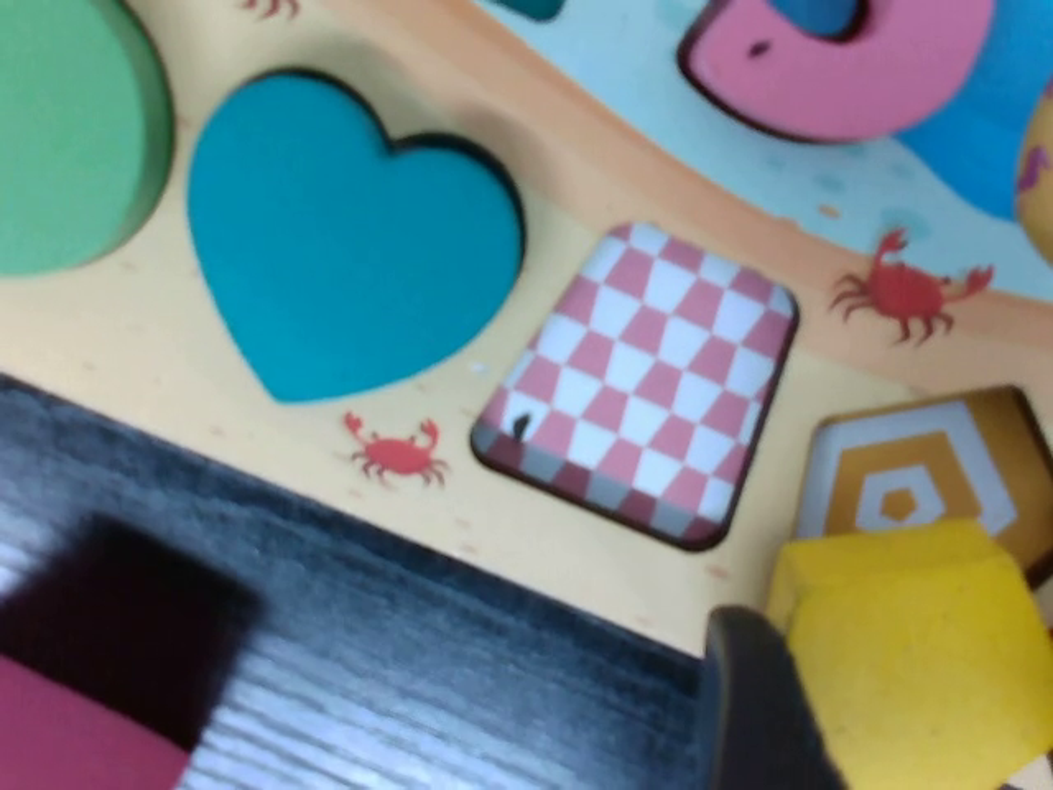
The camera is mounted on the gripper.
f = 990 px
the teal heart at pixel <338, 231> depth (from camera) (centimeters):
10.2
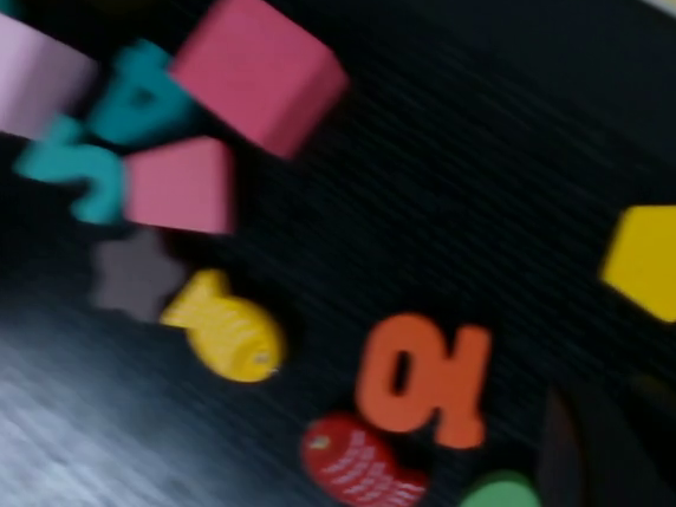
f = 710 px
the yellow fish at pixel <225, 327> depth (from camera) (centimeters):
26.3
